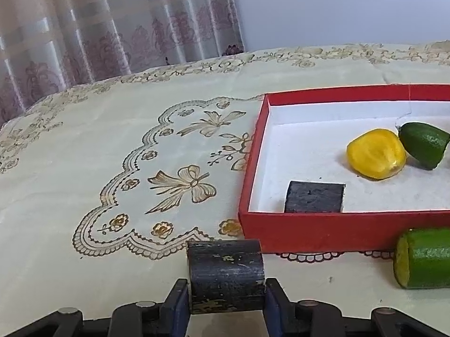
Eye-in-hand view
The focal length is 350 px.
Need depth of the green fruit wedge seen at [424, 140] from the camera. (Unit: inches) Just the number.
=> 9.2
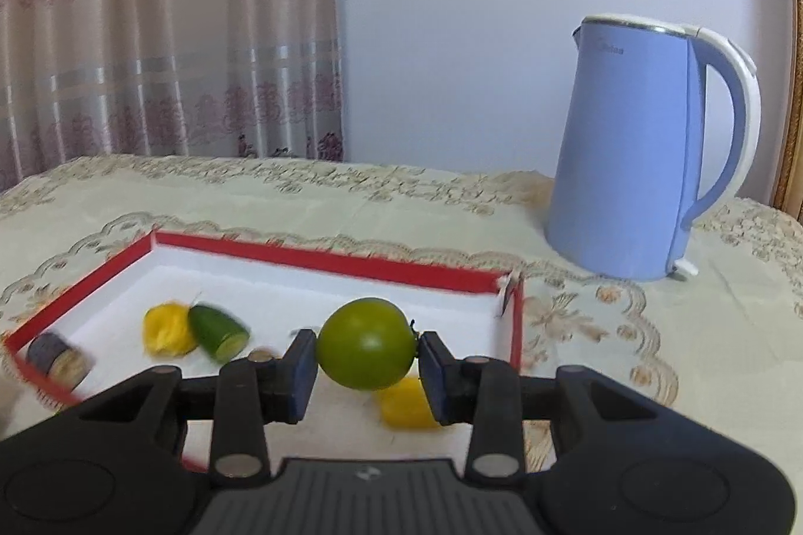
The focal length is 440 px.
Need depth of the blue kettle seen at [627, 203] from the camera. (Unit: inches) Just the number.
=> 13.2
